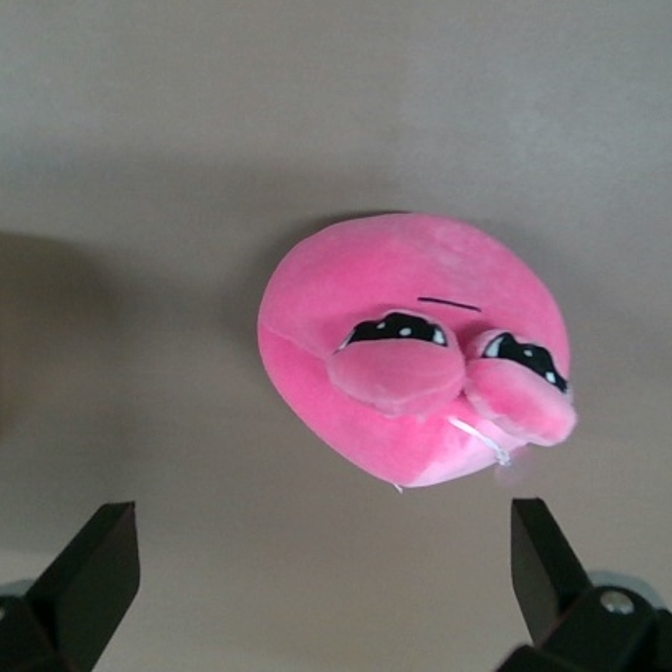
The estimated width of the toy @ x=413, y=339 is 16.8 cm.
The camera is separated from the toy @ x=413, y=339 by 27.6 cm.
